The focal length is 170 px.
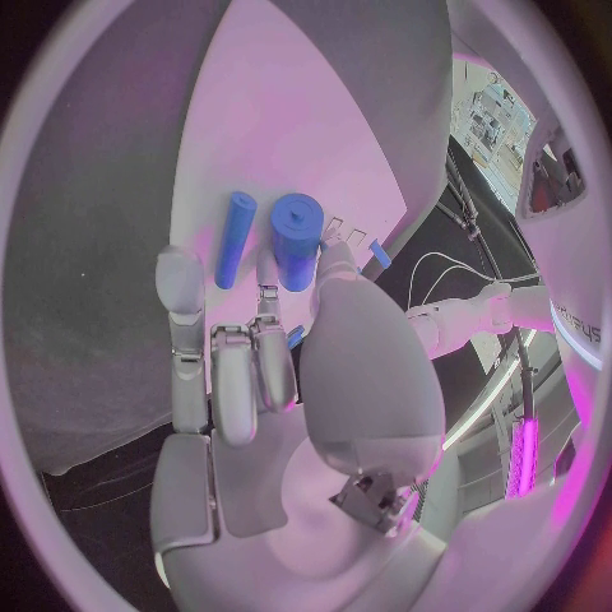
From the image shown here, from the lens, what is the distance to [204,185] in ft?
0.216

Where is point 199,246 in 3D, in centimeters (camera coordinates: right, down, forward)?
(-5.8, -2.7, 8.8)

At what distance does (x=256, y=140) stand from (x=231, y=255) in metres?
0.050

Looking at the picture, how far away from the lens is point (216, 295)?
128 millimetres

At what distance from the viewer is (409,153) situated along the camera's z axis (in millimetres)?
152

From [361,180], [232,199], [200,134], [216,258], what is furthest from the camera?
[361,180]

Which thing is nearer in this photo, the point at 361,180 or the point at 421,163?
the point at 361,180

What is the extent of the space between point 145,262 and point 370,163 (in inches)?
6.97

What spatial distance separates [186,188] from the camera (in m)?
0.061

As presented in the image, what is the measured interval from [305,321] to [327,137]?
31.3cm

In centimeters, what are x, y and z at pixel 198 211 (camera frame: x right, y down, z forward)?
(-5.1, -3.8, 7.3)

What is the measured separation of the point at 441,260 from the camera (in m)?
0.597

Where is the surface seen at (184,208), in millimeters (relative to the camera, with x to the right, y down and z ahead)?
(-55, -37, 67)

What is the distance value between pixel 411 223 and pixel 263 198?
51.5 centimetres

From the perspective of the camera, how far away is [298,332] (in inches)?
14.47

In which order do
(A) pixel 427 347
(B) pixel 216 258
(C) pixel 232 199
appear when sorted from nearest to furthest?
(C) pixel 232 199
(B) pixel 216 258
(A) pixel 427 347

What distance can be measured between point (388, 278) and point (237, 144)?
824 millimetres

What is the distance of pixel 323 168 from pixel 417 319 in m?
0.372

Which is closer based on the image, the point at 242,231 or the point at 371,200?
the point at 242,231

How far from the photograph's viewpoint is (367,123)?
3.57 inches

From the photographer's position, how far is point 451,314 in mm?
312

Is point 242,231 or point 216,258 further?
point 216,258

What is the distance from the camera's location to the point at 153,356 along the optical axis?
128 millimetres
